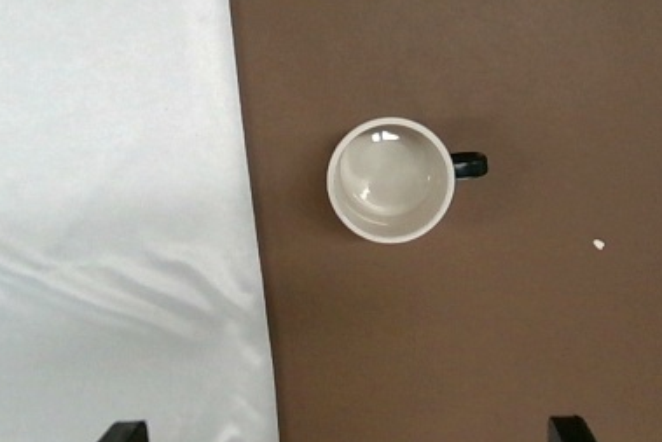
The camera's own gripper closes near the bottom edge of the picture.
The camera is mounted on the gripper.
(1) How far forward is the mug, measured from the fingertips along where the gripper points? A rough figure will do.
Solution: About 0.43 m
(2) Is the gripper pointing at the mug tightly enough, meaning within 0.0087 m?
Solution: No
